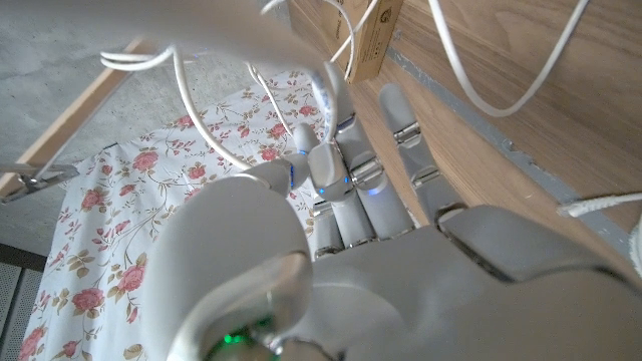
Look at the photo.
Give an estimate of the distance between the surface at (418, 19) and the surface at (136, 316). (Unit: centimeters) approximately 68.5 cm
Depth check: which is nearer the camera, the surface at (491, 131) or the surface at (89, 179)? the surface at (491, 131)
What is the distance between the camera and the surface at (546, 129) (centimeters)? approximately 22.5 cm
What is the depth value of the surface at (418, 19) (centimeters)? approximately 31.8 cm
